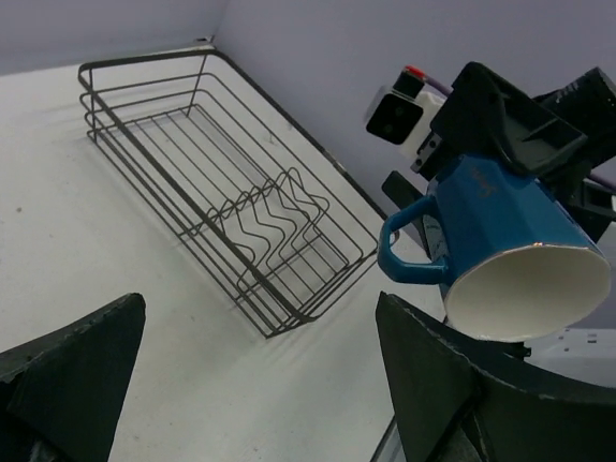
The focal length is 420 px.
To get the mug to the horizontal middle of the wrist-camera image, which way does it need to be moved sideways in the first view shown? Left.
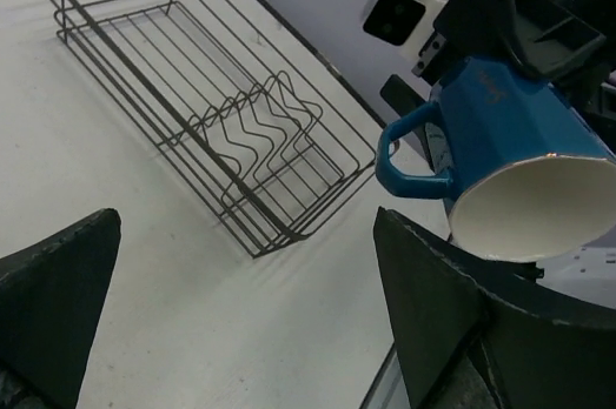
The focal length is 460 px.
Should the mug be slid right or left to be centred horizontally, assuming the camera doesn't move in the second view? Left.
